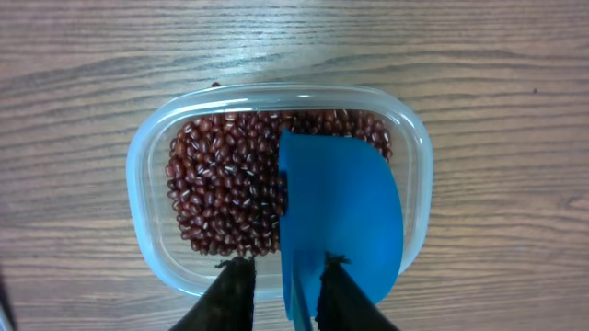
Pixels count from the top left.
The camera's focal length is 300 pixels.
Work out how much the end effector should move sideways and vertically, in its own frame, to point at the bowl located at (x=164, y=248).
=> 7.2 cm to the left and 4.2 cm down.
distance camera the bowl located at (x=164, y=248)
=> 16.8 cm.
